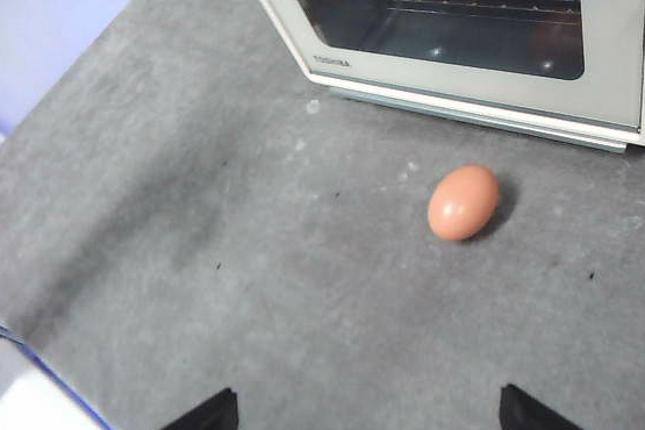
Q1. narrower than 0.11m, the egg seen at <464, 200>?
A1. Yes

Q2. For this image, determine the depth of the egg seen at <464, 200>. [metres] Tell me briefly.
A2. The distance between the lens and the egg seen at <464, 200> is 0.354m.

